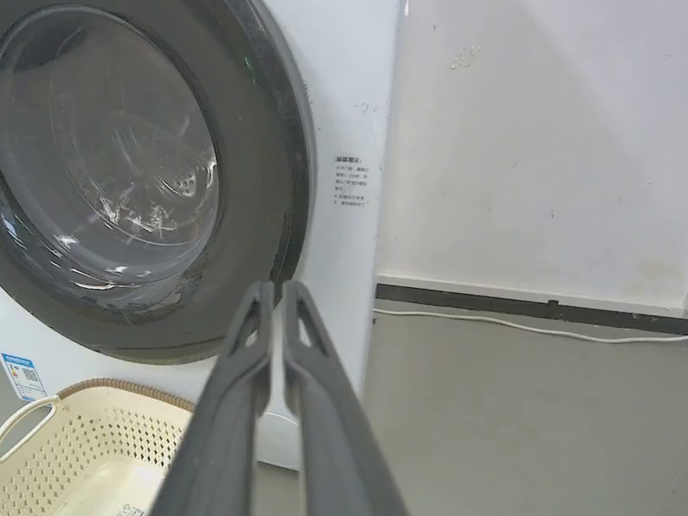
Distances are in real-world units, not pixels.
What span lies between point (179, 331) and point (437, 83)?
0.68 meters

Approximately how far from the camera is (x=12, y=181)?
1.472ft

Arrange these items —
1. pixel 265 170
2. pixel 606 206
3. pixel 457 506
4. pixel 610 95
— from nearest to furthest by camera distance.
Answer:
pixel 265 170 < pixel 457 506 < pixel 610 95 < pixel 606 206

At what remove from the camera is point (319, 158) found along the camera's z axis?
377 millimetres

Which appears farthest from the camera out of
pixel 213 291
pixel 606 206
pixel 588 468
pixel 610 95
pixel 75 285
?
pixel 606 206

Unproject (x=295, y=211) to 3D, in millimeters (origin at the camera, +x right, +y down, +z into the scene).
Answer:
(-42, -40, 355)

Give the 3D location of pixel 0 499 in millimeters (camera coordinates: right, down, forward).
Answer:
(-424, 304, 422)

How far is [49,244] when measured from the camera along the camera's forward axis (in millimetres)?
473

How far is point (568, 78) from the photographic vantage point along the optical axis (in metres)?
0.81

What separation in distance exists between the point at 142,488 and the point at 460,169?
82.9cm

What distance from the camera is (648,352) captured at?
93.8 cm

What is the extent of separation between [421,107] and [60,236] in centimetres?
69.9

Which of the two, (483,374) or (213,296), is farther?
(483,374)

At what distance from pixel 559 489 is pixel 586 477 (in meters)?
0.06

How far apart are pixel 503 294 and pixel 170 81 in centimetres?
85.4

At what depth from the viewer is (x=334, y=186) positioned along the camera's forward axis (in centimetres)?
38.6

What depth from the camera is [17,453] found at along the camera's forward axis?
0.46 meters

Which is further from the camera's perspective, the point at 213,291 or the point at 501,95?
the point at 501,95

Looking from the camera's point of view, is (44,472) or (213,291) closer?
(213,291)

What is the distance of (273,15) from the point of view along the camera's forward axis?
333 mm

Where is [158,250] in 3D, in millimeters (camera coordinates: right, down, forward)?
(-232, -9, 482)

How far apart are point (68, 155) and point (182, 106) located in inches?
7.10

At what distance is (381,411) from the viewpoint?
0.75m
